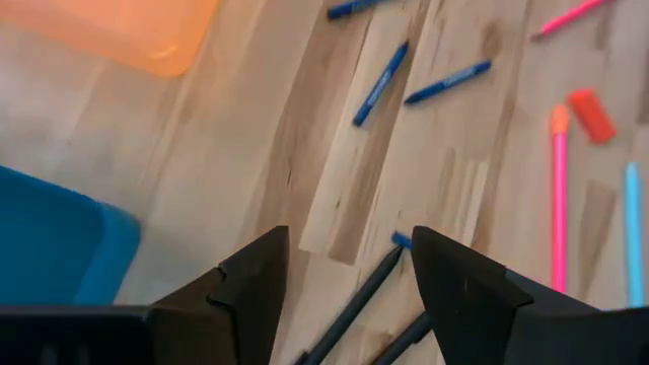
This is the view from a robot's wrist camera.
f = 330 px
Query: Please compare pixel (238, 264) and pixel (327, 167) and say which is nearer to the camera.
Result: Pixel (238, 264).
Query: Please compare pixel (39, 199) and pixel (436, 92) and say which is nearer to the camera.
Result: Pixel (39, 199).
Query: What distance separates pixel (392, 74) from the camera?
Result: About 27 cm from the camera.
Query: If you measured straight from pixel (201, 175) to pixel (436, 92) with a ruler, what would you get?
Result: Around 20 cm, point to point.
